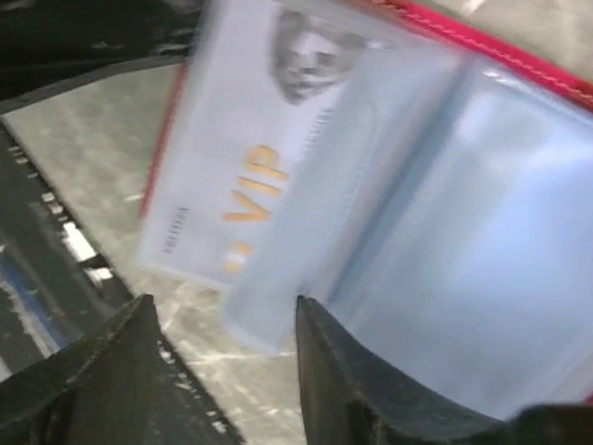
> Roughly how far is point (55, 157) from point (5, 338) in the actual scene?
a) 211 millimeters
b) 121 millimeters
b
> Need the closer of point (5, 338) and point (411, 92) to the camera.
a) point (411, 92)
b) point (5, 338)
a
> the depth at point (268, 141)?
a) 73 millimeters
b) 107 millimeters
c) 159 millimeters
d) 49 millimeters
c
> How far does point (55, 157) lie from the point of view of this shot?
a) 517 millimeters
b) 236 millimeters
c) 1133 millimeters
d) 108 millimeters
b
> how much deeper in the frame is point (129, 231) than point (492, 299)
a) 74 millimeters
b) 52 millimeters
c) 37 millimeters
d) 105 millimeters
a
